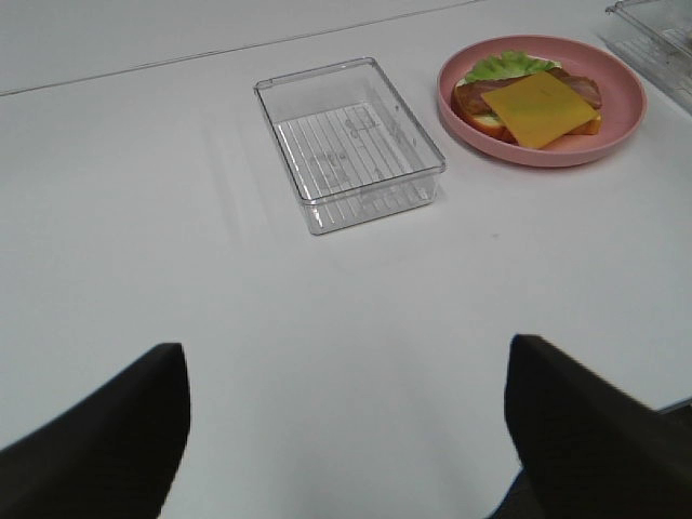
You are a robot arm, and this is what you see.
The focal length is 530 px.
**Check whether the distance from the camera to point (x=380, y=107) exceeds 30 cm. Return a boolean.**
True

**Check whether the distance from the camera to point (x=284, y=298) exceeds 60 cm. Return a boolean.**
False

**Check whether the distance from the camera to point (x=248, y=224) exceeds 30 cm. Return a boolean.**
True

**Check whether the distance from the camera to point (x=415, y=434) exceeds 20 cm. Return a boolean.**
True

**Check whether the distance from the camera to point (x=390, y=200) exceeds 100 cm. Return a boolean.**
False

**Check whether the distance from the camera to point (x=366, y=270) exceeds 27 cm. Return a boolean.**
True

